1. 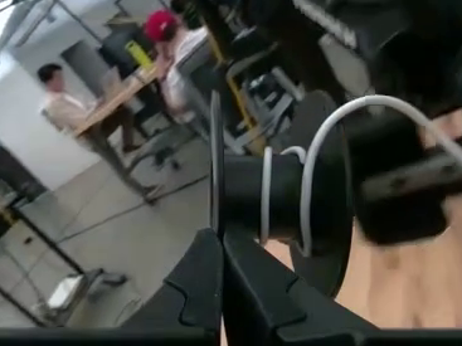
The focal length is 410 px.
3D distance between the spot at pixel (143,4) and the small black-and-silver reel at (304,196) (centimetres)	471.4
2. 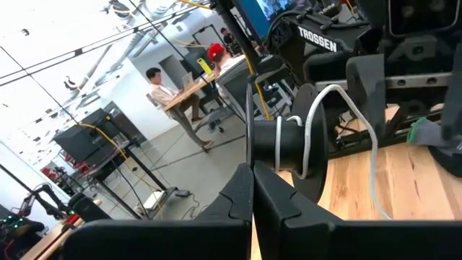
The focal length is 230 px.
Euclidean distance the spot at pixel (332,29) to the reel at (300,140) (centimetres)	35.1
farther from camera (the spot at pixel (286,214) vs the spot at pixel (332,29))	spot at pixel (332,29)
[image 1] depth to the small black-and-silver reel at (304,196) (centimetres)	14.2
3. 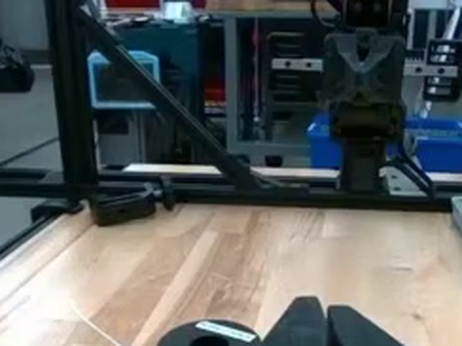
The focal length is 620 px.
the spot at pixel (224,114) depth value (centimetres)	286.7
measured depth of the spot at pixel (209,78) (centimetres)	274.6
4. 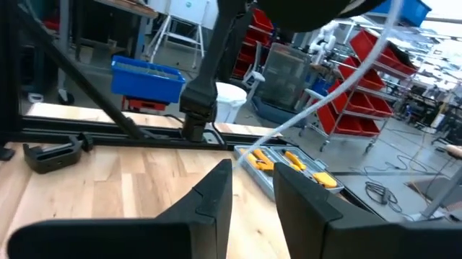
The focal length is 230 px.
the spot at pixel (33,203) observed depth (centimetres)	32.6
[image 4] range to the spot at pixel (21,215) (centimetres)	30.7
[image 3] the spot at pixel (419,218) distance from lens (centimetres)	70.4
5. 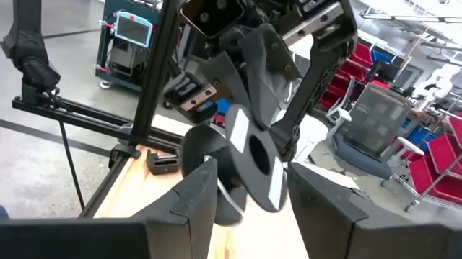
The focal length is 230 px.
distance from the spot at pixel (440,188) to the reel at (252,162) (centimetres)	342.6
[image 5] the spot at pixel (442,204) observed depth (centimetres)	265.2
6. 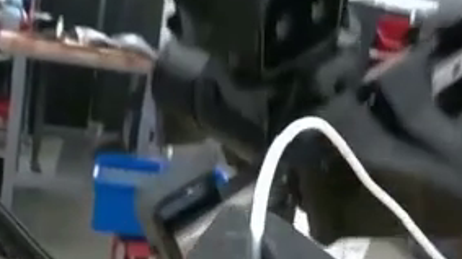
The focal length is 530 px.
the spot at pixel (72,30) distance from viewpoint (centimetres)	237.5
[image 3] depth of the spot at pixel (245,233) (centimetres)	67.1
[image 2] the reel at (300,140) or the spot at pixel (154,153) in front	reel at (300,140)
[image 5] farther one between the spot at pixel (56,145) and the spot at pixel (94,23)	spot at pixel (94,23)
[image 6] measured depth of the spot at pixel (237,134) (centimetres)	21.9
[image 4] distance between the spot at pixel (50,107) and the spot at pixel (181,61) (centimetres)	414.1
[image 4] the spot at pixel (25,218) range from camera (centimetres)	30.4
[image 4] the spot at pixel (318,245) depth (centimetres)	6.3
